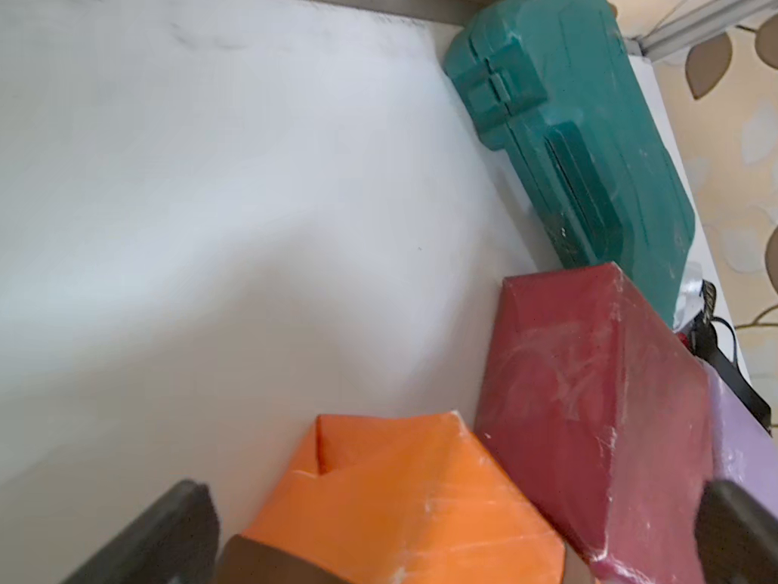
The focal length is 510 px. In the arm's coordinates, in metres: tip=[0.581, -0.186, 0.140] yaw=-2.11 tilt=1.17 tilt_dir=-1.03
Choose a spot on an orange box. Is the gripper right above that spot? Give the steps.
Orange box: at (396, 562)
Where the gripper would land: (195, 505)
Offset right in the picture ≈ 0.020 m
Offset up in the picture ≈ -0.012 m
Picture right, in the arm's axes = (cos(yaw), sin(yaw)) = (cos(-2.11), sin(-2.11)) = (-0.513, -0.858)
Picture up, in the arm's axes = (-sin(yaw), cos(yaw)) = (0.858, -0.513)
Move = offset right · picture right + offset up · picture up = 0.020 · (-0.513, -0.858) + (-0.012) · (0.858, -0.513) = (-0.021, -0.011) m
Goal = tip + move = (0.581, -0.186) + (-0.021, -0.011) = (0.560, -0.197) m
Length of the move = √((-0.021)² + (-0.011)²) = 0.024 m
Lined up (within 0.02 m)? 0.024 ≥ 0.02, so no
